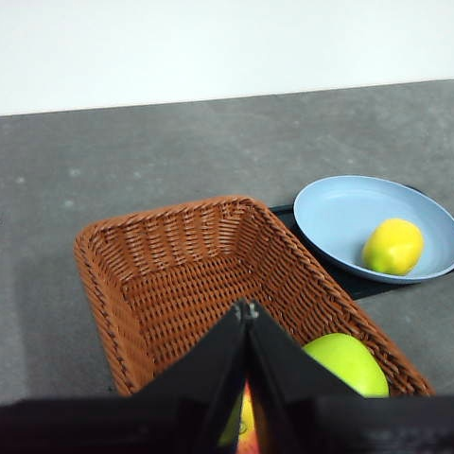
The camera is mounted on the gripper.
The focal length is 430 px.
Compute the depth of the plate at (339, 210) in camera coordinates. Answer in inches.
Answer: 22.4 in
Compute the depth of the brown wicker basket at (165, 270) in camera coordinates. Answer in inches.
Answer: 17.3 in
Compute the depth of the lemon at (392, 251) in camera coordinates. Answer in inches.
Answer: 17.3 in
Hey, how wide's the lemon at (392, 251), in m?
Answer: 0.054 m
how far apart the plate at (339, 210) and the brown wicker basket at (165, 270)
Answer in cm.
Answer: 25.1 cm
